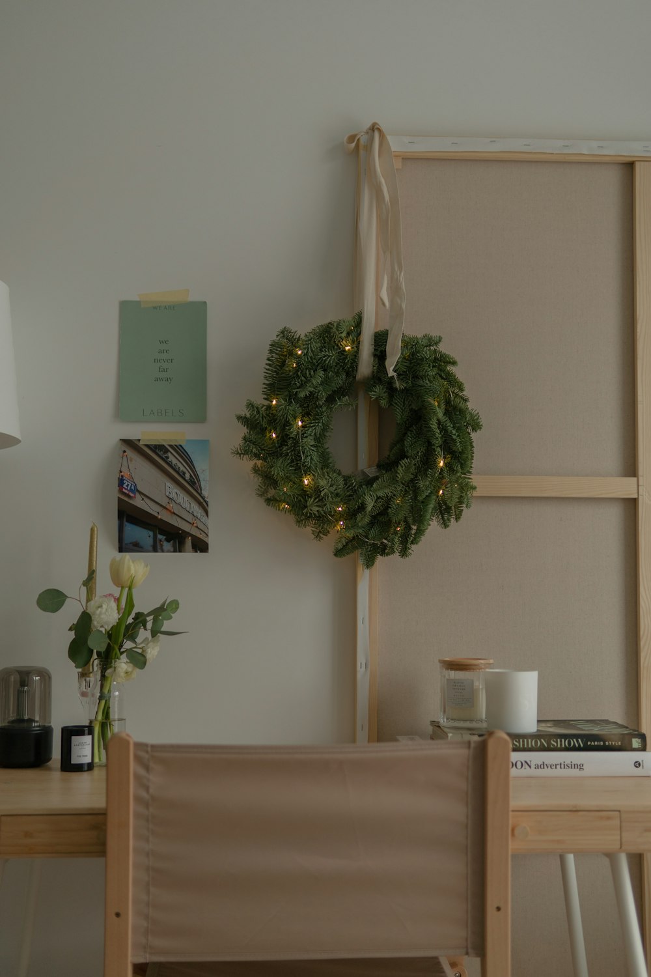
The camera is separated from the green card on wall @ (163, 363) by 87in.
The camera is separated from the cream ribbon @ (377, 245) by 87in.
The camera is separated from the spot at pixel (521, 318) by 88in.
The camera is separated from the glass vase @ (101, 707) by 80in.
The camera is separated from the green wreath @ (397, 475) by 81in.
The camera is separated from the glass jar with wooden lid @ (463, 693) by 80in.
